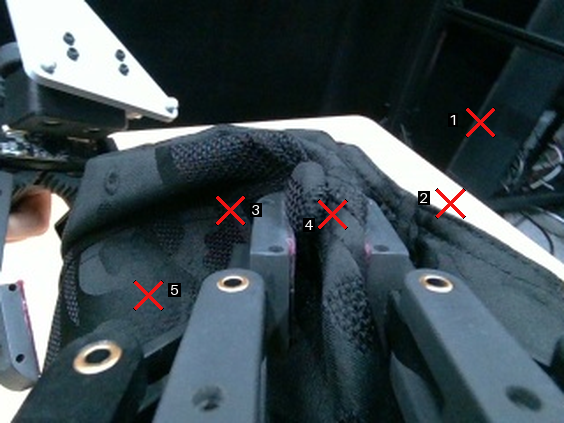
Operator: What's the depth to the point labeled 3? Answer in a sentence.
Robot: From the viewpoint of this photo, the point labeled 3 is 5 inches away.
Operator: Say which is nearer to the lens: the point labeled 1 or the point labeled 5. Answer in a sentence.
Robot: When the point labeled 1 and the point labeled 5 are compared by distance to the camera, the closer is the point labeled 5.
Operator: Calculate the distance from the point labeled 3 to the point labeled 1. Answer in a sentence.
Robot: The distance of the point labeled 3 from the point labeled 1 is about 49 inches.
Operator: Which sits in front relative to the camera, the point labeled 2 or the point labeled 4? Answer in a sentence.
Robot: Of the point labeled 4 and the point labeled 2, the one nearer the lens is the point labeled 4.
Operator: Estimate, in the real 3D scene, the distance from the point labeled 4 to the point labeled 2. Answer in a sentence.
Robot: Going straight from the point labeled 4 to the point labeled 2 covers 18 inches.
